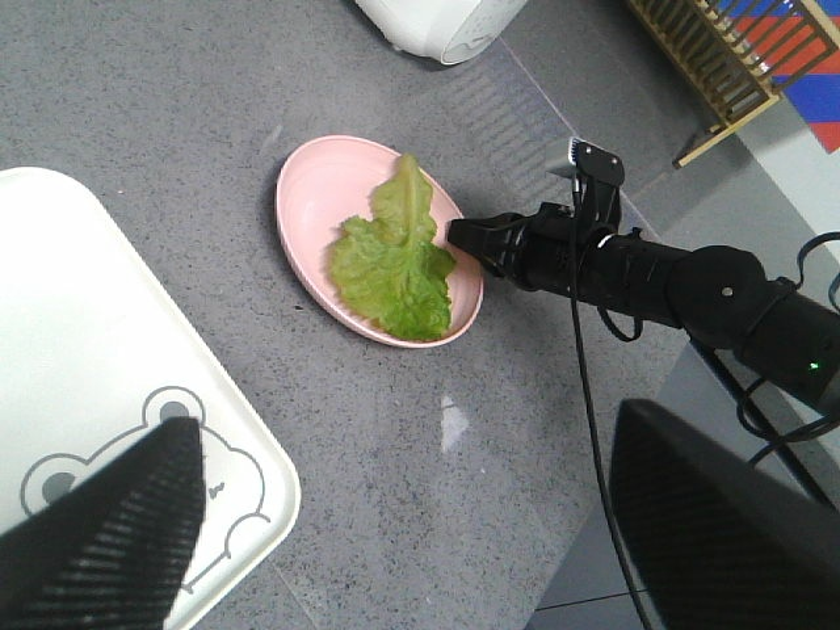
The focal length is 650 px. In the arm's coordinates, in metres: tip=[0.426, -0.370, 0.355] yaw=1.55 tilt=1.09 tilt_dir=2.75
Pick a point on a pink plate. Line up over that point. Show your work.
Pink plate: pixel (328, 180)
Where the gripper would land: (55, 620)
Error right in the picture ≈ 0.116 m
Error up in the picture ≈ 0.337 m
Picture right, in the arm's axes = (cos(yaw), sin(yaw)) = (cos(1.55), sin(1.55)) = (0.021, 1.000)
Picture up, in the arm's axes = (-sin(yaw), cos(yaw)) = (-1.000, 0.021)
Move = error right × picture right + error up × picture up = 0.116 × (0.021, 1.000) + 0.337 × (-1.000, 0.021) = (-0.335, 0.123) m
New position = tip + move = (0.426, -0.370) + (-0.335, 0.123) = (0.091, -0.247) m
Distance to move = √((-0.335)² + 0.123²) = 0.357 m
Lined up before moving (within 0.02 m)? 0.357 ≥ 0.02, so no
